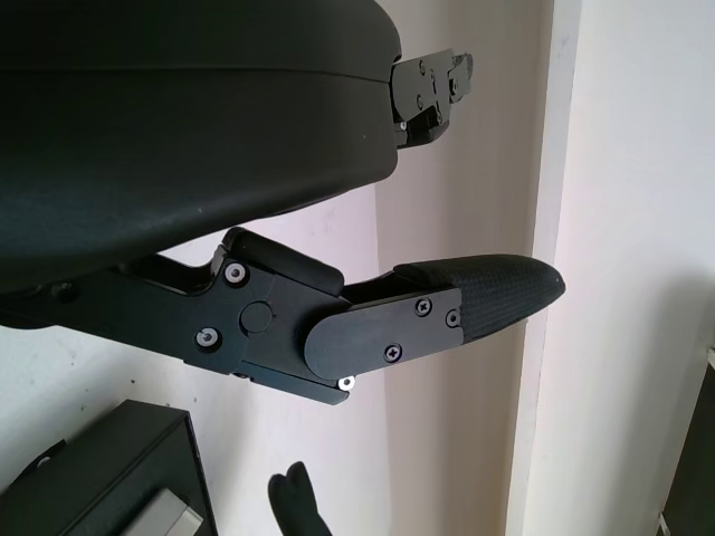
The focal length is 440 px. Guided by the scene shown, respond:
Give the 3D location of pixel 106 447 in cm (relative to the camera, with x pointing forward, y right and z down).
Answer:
(13.9, -8.0, 5.8)

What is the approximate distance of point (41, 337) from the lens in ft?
0.44

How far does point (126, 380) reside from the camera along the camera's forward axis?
0.17m

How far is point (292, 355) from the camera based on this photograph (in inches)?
3.35

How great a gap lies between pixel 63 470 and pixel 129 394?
38 mm

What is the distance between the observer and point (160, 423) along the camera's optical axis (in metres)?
0.15

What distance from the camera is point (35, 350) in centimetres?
13.3

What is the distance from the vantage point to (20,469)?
0.13 m

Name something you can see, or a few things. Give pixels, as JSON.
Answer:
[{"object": "box", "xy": [123, 469]}]

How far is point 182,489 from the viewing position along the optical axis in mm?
153

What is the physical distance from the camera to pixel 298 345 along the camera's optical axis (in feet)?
0.28

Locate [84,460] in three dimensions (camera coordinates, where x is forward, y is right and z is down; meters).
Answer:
(0.134, -0.084, 0.060)
